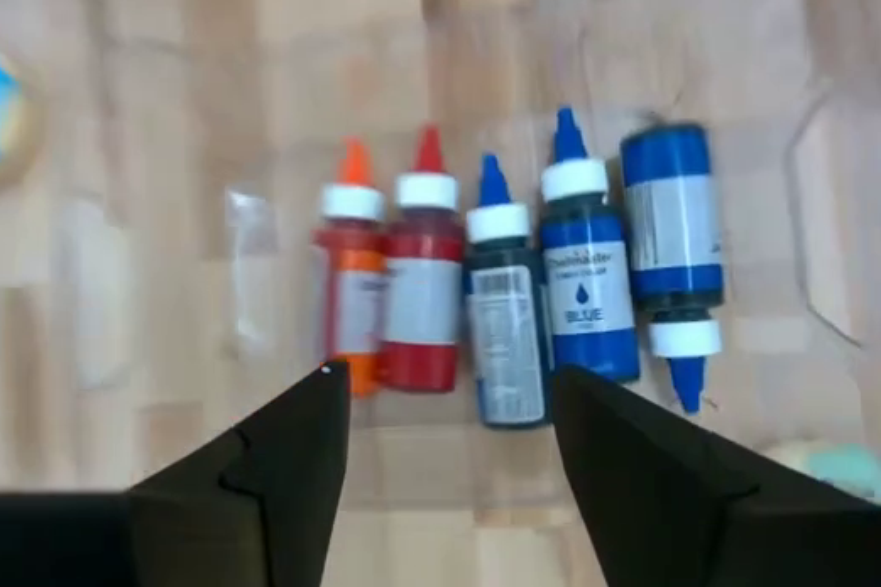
- If someone who confuses left with right were asked to point at the object on the right here, which would they point at, the blue-capped bottle near (677, 271) or the red nozzle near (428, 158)?
- the red nozzle
- Scanning this image left to right, as in English, would you reach the blue food-colour bottle near (582, 239) after or before the centre?
- after
- To start with the rightmost of the two items in the image, which should the arm pick up, the blue-capped bottle near (677, 271) or the red nozzle?
- the blue-capped bottle
